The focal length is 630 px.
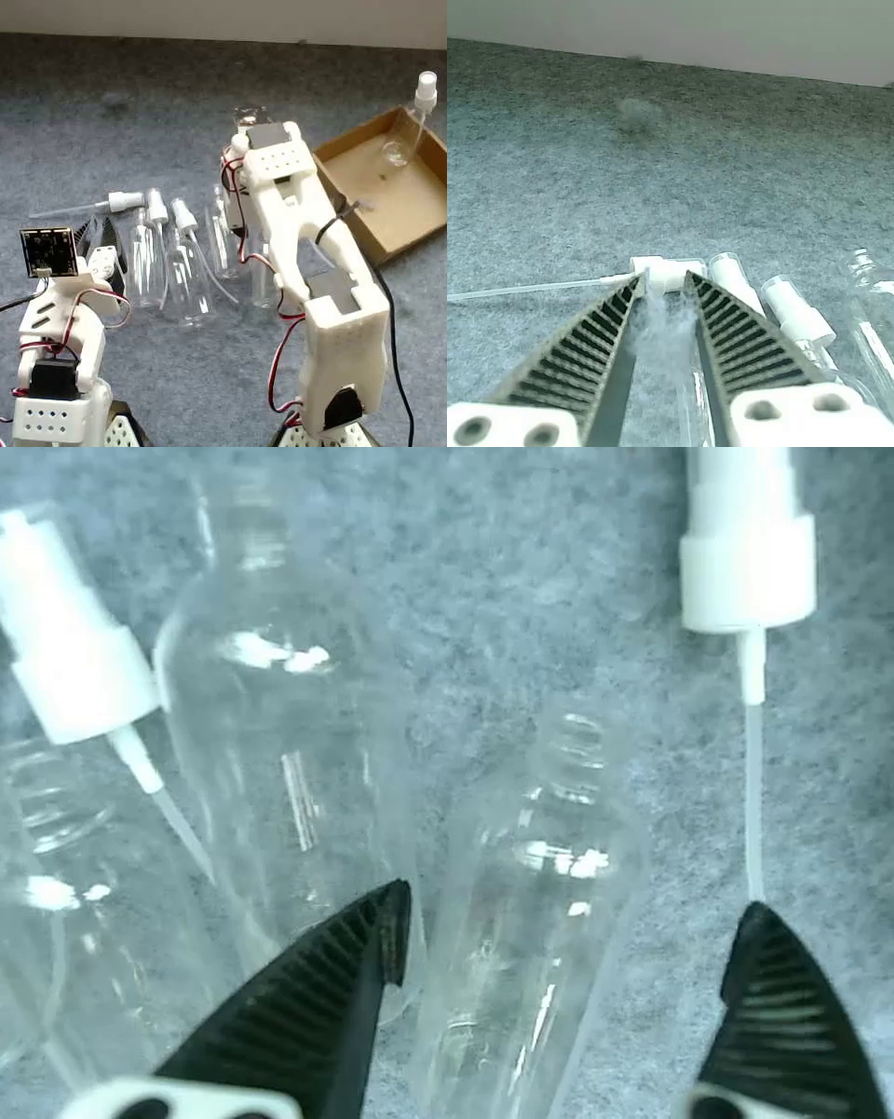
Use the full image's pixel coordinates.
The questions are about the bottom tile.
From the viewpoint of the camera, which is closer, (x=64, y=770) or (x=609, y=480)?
(x=609, y=480)

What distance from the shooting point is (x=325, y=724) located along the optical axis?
14.1 centimetres

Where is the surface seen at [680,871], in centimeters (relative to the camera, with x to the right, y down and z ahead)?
(5.4, 2.2, 15.7)

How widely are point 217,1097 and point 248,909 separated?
0.325 feet

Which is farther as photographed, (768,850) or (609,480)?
(768,850)

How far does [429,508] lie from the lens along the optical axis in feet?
0.400

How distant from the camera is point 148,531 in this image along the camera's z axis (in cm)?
12.5

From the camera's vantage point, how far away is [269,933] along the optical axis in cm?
16.9

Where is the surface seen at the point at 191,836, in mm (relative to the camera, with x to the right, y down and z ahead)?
(-67, 13, 155)

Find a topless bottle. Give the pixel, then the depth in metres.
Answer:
[539,938], 0.167 metres

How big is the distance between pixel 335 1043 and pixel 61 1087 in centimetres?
16.8

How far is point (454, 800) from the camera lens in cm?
14.9

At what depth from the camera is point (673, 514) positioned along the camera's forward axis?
0.121 meters

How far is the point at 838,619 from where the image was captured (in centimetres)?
12.9

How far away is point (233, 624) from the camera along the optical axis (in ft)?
0.434

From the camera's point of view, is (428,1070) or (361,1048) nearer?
(361,1048)

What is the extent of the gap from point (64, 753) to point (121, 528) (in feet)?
0.166

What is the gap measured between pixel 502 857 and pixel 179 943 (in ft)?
0.297
